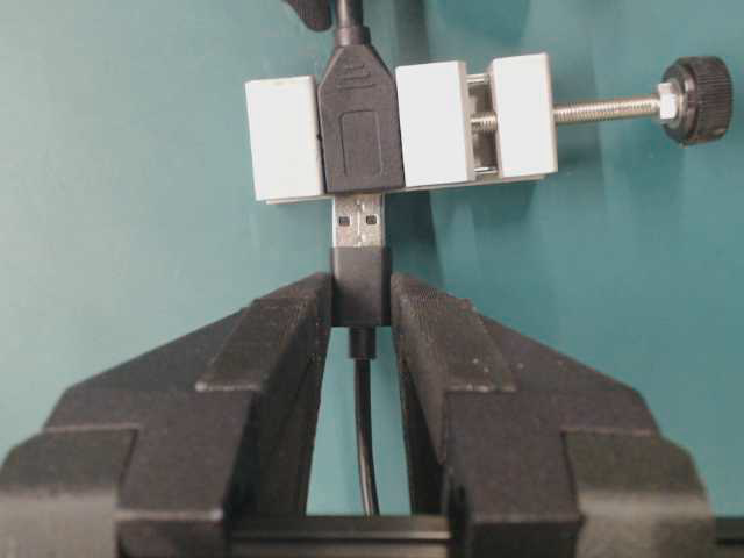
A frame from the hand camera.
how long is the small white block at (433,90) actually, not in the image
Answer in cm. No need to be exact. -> 2 centimeters end to end.
